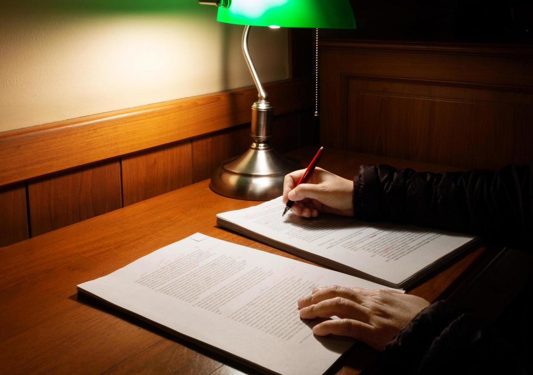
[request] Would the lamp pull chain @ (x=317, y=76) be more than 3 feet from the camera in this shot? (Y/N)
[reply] Y
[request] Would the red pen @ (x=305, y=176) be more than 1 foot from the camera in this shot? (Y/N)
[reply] Y
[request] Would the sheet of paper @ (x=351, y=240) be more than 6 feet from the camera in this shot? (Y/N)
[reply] N
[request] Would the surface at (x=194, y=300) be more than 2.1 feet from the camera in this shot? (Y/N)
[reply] Y
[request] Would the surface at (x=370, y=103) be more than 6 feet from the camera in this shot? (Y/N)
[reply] N
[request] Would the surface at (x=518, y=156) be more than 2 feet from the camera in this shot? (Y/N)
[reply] Y
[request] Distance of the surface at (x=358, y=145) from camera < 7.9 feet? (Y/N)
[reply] Y
